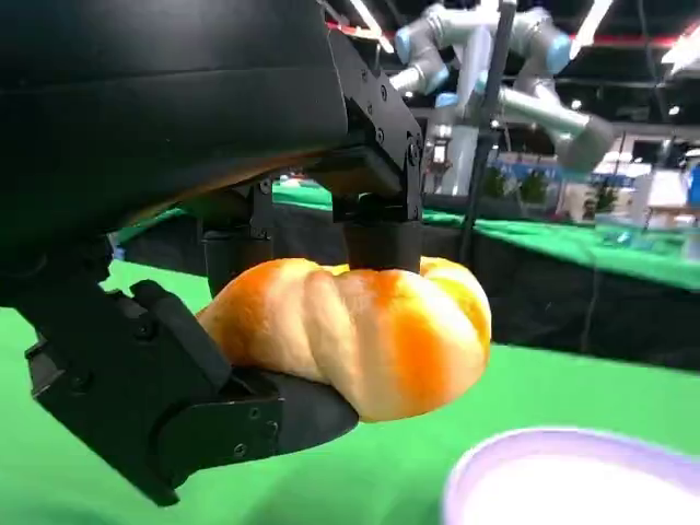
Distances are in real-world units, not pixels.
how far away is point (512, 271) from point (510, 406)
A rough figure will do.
Around 49 centimeters.

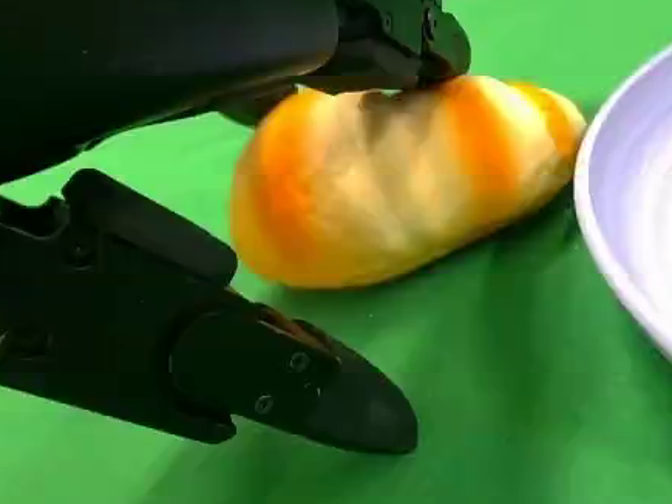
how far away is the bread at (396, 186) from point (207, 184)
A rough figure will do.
Around 18 centimeters.

